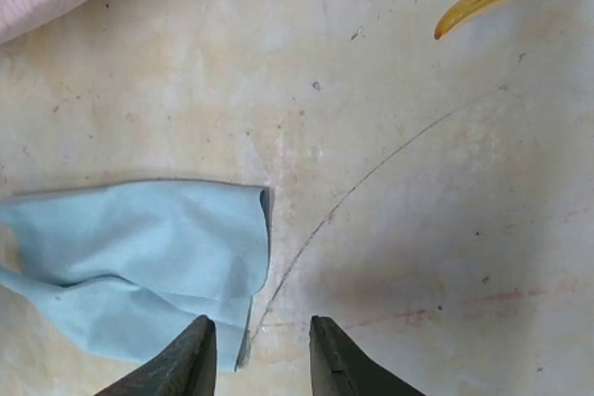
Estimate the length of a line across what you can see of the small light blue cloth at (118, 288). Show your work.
Actual span ≈ 7.2 cm
Opposite edges: (112, 357), (128, 183)
Apparent span = √((128 − 112)² + (357 − 183)²) = 175 px
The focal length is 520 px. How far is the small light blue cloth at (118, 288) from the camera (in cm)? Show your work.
Depth = focal length × actual span / apparent span = 520 × 7.2 / 175 = 21.4 cm
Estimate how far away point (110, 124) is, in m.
0.195
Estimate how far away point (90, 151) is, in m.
0.203
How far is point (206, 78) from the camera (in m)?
0.169
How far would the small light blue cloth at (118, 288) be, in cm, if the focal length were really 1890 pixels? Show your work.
Depth = focal length × actual span / apparent span = 1890 × 7.2 / 175 = 77.8 cm
